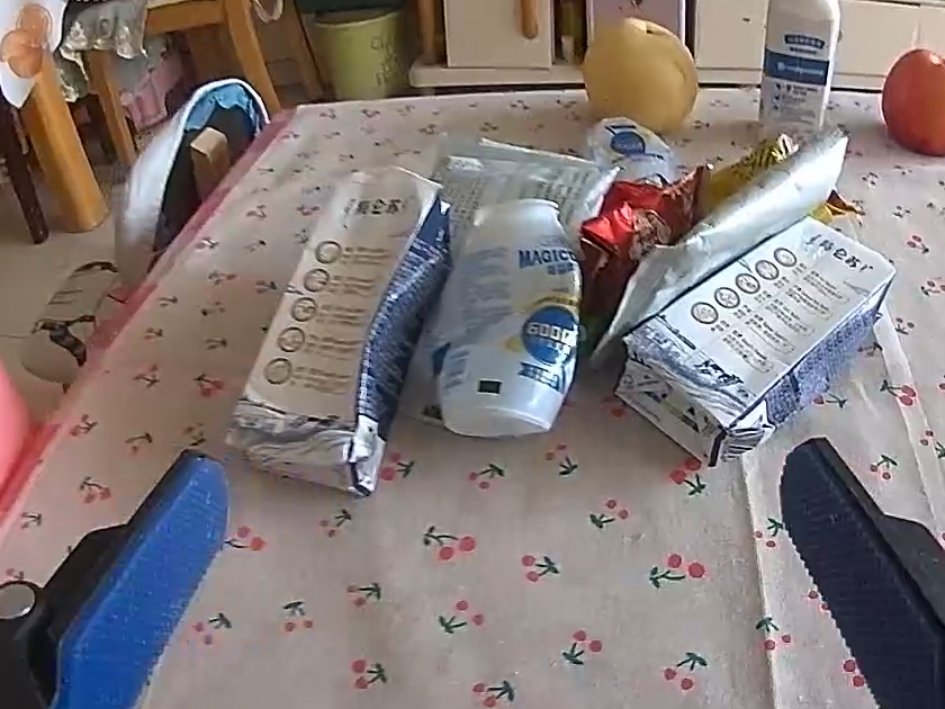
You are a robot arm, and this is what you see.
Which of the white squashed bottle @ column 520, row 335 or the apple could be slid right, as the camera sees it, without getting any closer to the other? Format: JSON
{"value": "the apple"}

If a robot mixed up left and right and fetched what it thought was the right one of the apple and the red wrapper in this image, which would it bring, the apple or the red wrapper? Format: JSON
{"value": "the red wrapper"}

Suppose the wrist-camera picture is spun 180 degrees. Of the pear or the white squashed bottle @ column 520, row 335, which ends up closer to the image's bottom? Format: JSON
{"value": "the pear"}

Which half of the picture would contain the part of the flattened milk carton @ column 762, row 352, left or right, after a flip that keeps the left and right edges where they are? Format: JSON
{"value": "right"}

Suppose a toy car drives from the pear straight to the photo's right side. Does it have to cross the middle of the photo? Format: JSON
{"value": "no"}

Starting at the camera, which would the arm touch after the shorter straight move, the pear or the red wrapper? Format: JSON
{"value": "the red wrapper"}

